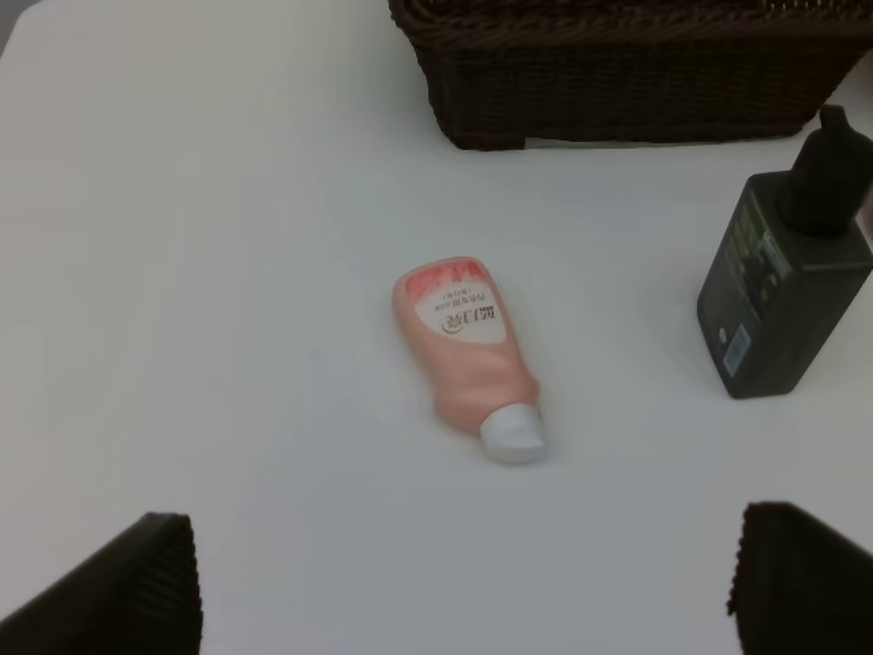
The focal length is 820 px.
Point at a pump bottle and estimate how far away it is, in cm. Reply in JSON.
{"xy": [785, 292], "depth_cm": 35.3}
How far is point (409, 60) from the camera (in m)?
0.578
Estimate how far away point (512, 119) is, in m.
0.503
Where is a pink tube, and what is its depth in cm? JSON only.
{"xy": [471, 360], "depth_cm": 39.8}
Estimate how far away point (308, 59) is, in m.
0.576
